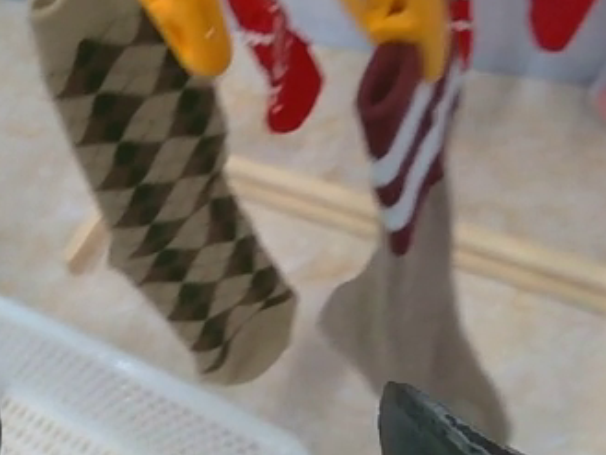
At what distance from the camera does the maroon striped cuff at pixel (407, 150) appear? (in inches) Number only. 8.6
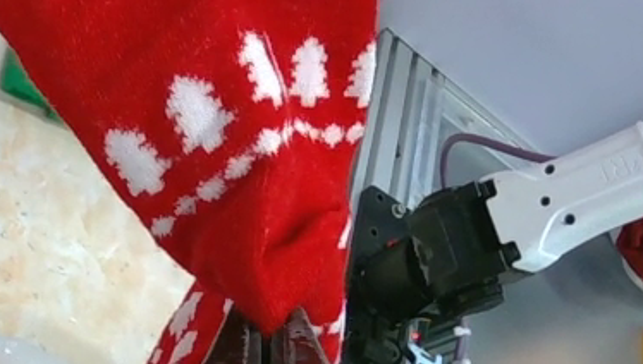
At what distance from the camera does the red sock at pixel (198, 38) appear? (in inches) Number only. 4.8
